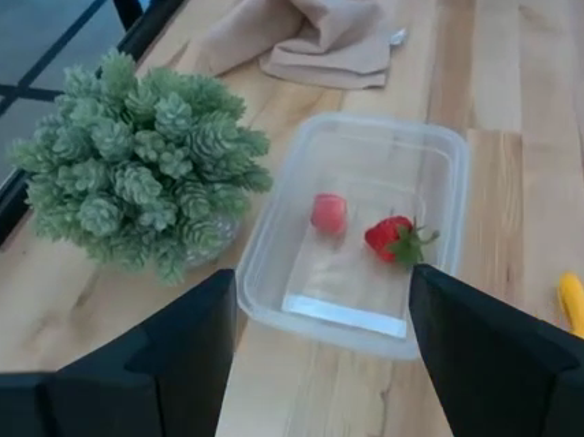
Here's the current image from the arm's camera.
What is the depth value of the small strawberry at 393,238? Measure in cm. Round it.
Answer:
Approximately 30 centimeters.
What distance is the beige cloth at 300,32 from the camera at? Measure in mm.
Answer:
Around 473 millimeters.
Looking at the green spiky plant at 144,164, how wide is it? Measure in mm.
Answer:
About 135 millimeters across.
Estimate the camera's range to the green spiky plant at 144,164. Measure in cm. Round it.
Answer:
It's roughly 25 centimeters from the lens.
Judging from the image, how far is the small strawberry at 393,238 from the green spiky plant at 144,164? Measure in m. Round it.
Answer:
About 0.17 meters, straight-line.
